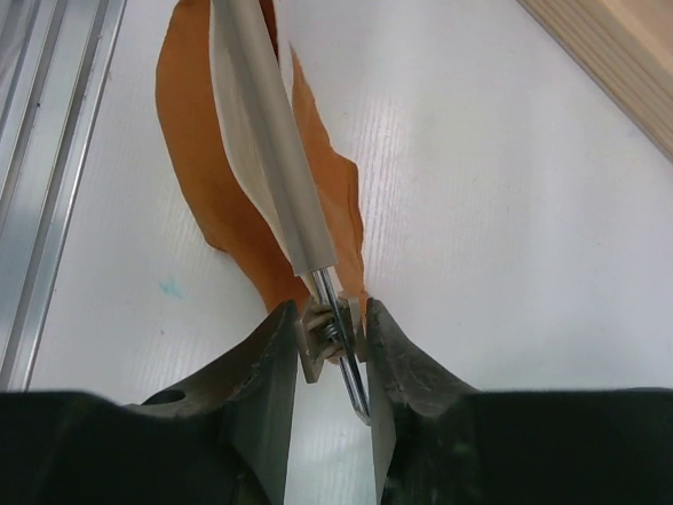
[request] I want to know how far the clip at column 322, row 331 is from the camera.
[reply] 141 millimetres
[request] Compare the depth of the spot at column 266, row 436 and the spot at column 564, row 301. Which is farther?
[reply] the spot at column 564, row 301
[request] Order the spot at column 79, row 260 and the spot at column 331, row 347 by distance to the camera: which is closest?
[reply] the spot at column 331, row 347
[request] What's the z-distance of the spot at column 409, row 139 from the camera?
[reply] 348 millimetres
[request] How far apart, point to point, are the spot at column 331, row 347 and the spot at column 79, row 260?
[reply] 249 millimetres
